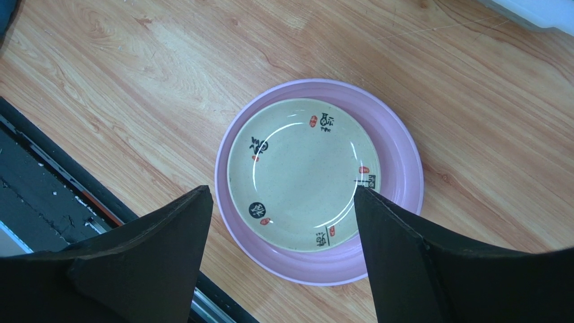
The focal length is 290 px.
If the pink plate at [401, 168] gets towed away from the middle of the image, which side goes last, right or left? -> left
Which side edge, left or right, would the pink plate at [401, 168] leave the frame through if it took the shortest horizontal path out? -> right
